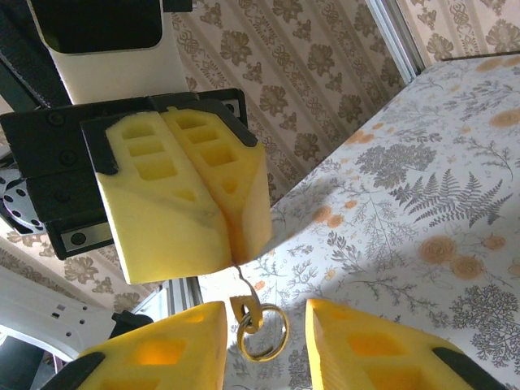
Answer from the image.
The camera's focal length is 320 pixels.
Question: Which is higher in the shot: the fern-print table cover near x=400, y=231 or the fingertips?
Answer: The fern-print table cover near x=400, y=231.

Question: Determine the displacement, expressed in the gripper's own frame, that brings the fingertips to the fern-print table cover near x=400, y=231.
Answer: 18.6 cm to the right / 15.2 cm down / 29.4 cm forward.

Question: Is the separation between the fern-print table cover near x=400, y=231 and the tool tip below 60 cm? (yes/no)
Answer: Yes.

